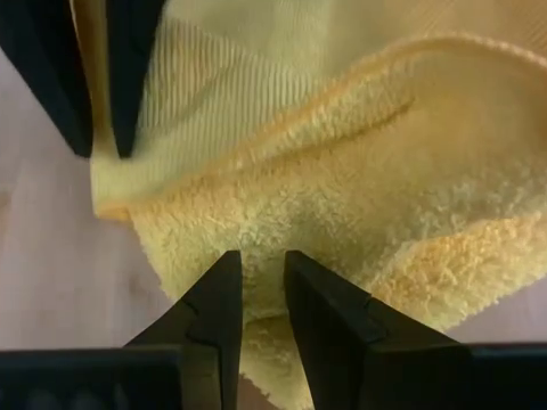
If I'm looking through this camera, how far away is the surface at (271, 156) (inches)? 4.3
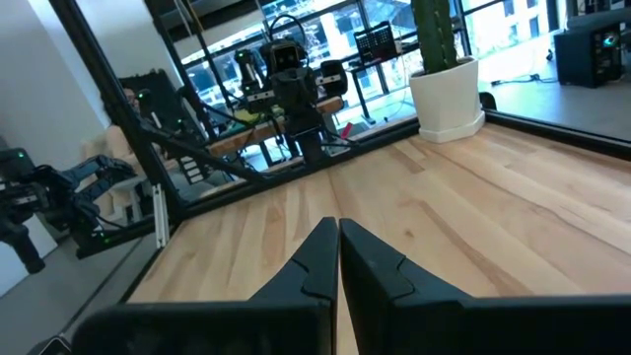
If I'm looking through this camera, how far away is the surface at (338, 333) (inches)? 12.0
